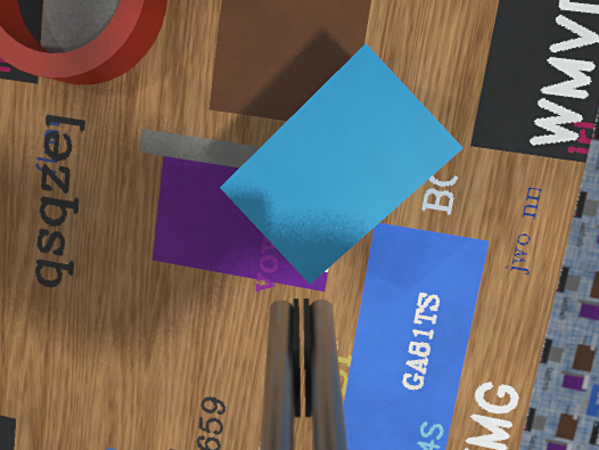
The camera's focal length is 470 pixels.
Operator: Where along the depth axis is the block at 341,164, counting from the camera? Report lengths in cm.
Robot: approximately 18.6cm
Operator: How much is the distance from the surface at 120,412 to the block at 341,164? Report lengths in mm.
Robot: approximately 211mm
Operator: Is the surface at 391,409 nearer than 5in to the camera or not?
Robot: no
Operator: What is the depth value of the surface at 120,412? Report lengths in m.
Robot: approximately 0.285m
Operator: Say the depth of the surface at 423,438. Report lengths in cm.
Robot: approximately 26.1cm
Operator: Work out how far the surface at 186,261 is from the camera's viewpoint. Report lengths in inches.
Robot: approximately 10.4in
